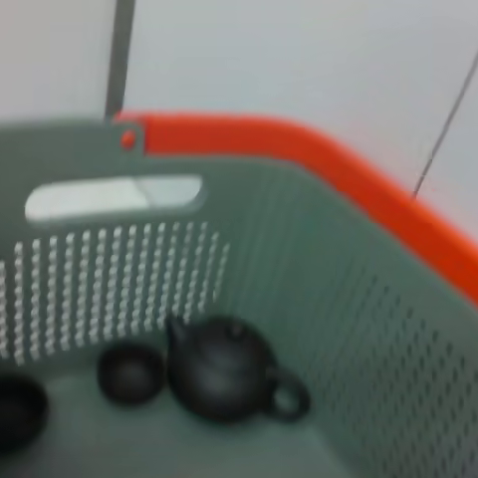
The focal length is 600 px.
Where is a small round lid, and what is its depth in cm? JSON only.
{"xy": [130, 372], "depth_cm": 42.7}
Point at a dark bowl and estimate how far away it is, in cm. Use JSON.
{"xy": [2, 410], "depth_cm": 38.5}
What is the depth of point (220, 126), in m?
0.37
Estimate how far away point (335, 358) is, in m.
0.41
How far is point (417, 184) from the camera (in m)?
0.37
